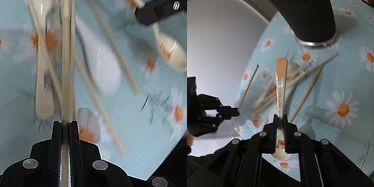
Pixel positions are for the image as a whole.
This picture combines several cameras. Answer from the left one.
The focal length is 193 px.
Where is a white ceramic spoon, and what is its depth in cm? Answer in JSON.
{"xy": [100, 61], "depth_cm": 19.1}
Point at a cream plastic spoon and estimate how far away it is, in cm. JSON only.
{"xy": [41, 58], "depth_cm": 19.2}
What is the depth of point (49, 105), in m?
0.179
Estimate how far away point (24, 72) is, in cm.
18.3
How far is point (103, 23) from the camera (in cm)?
23.1
